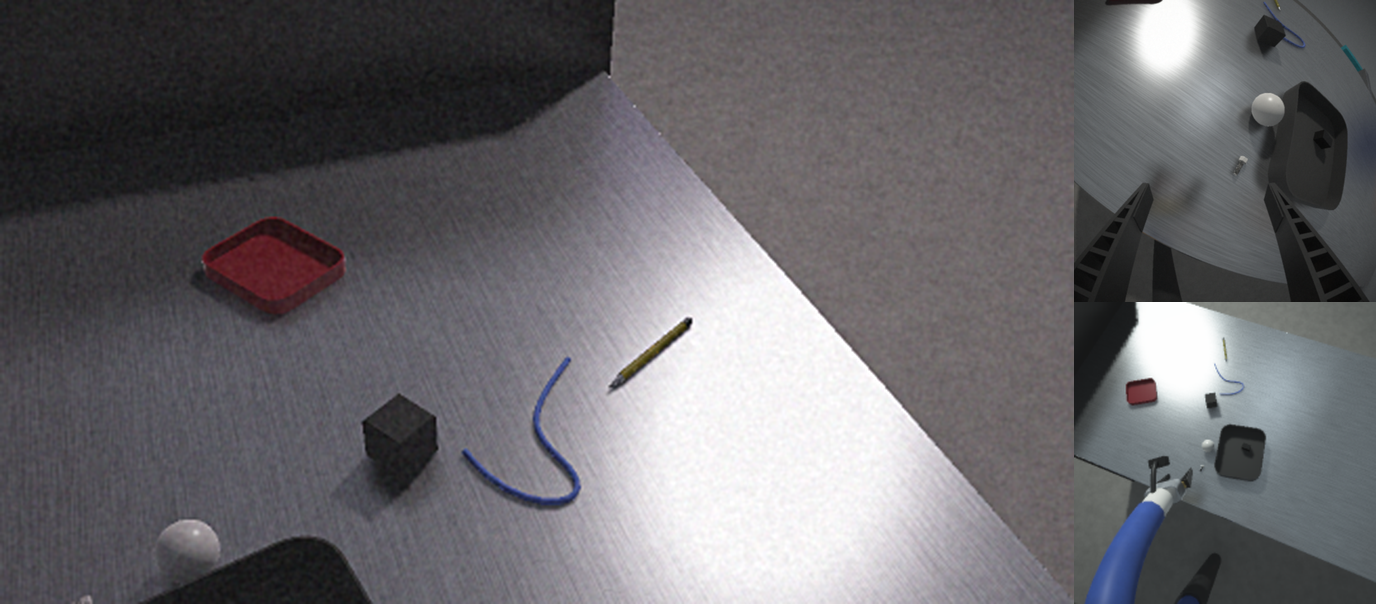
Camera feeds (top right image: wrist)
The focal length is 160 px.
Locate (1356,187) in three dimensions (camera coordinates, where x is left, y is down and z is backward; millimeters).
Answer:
(-350, 94, -323)

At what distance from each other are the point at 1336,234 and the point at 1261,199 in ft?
0.803

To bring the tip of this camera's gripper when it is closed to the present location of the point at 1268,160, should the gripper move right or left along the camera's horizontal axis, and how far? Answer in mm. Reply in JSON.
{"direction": "right", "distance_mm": 68}

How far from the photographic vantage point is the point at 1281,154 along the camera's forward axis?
197 mm

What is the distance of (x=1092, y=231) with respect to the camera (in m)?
0.755

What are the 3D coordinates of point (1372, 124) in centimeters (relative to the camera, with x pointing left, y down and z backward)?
(-57.8, -9.9, -44.4)

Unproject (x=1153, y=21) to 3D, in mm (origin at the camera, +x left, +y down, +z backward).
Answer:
(104, -202, -177)

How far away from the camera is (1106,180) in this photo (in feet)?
0.448

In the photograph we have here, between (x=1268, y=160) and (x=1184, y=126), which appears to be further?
(x=1268, y=160)

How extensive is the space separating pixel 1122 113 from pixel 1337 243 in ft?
1.548

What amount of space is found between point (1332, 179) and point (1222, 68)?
27.3 centimetres

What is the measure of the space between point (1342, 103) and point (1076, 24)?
59.9 cm

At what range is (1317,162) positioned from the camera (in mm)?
253

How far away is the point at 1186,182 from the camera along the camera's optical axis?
170mm

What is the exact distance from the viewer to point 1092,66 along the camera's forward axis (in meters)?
0.138

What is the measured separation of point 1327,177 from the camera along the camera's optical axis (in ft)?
0.858

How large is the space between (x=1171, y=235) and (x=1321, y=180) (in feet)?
0.835

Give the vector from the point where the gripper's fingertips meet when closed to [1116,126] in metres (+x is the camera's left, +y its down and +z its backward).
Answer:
(0.108, -0.053, -0.050)

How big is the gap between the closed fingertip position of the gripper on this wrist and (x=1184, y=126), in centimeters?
10.2

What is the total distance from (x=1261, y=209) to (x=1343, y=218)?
0.841 feet

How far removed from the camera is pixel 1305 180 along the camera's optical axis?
23.5cm

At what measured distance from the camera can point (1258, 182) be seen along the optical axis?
0.671 ft
